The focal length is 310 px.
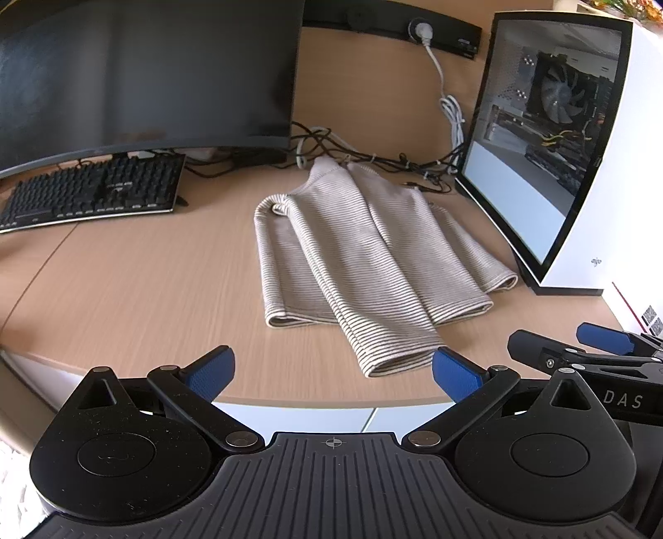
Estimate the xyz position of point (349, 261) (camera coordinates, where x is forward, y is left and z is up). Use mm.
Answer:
(359, -17, 16)

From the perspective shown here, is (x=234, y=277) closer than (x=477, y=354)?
No

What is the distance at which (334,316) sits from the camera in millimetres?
298

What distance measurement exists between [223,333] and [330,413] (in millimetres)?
122

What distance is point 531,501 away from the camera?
0.036 m

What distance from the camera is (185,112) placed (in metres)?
0.378

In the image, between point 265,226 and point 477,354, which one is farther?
point 265,226

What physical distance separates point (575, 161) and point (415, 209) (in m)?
0.253

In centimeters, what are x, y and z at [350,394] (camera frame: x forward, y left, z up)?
(24.5, -1.3, -10.0)

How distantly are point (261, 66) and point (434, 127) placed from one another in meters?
0.405

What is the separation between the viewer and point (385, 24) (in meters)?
0.439

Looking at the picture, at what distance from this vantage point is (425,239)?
0.411 meters

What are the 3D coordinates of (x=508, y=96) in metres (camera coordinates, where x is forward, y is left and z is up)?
(0.412, -0.302, 0.312)

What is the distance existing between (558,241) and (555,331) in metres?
0.117

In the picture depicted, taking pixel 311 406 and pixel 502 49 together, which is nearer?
pixel 311 406

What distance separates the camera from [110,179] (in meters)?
0.394

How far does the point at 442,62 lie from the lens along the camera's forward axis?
0.499 m

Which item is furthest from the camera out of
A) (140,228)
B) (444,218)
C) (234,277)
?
(444,218)

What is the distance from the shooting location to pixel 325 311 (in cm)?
30.2

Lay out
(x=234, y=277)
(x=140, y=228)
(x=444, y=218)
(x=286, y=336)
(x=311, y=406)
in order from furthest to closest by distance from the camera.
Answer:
(x=444, y=218)
(x=140, y=228)
(x=234, y=277)
(x=286, y=336)
(x=311, y=406)

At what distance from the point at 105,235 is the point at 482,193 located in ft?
2.117

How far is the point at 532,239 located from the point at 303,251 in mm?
327

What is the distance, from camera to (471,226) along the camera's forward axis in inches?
19.56
